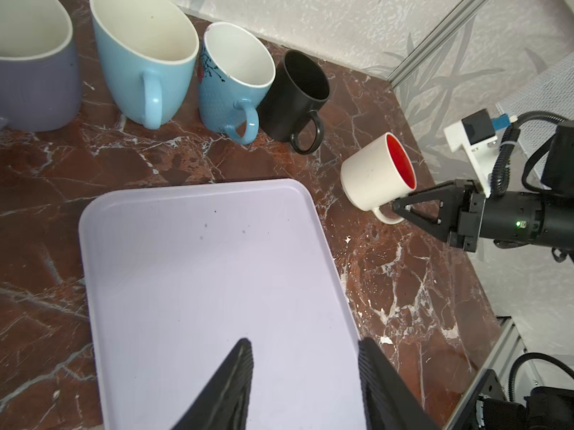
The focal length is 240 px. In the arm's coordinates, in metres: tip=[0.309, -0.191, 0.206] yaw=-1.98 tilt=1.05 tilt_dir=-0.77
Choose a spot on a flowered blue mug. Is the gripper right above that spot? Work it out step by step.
Flowered blue mug: pixel (229, 97)
Going straight down, the gripper lands at: (202, 351)
Offset right in the image ≈ -0.031 m, after correcting for the viewing angle (in raw pixels, the point is right of the landing spot)
Offset up in the image ≈ 0.234 m
Image right, in the arm's axes = (cos(yaw), sin(yaw)) = (cos(-1.98), sin(-1.98)) = (-0.398, -0.917)
Image up, in the arm's axes = (-sin(yaw), cos(yaw)) = (0.917, -0.398)
Move = offset right * image right + offset up * image up = -0.031 * (-0.398, -0.917) + 0.234 * (0.917, -0.398) = (0.227, -0.065) m
New position = tip + move = (0.309, -0.191) + (0.227, -0.065) = (0.536, -0.256) m
Length of the move = sqrt(0.227^2 + (-0.065)^2) = 0.236 m
Lined up (within 0.02 m)? 0.236 >= 0.02, so no
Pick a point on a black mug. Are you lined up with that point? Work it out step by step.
Black mug: pixel (296, 96)
Going straight down, the gripper lands at: (202, 351)
Offset right in the image ≈ 0.051 m
Offset up in the image ≈ 0.284 m
Image right, in the arm's axes = (cos(yaw), sin(yaw)) = (cos(-1.98), sin(-1.98)) = (-0.398, -0.917)
Image up, in the arm's axes = (-sin(yaw), cos(yaw)) = (0.917, -0.398)
Move = offset right * image right + offset up * image up = 0.051 * (-0.398, -0.917) + 0.284 * (0.917, -0.398) = (0.240, -0.160) m
New position = tip + move = (0.309, -0.191) + (0.240, -0.160) = (0.549, -0.351) m
Length of the move = sqrt(0.240^2 + (-0.160)^2) = 0.288 m
Lined up (within 0.02 m)? 0.288 >= 0.02, so no
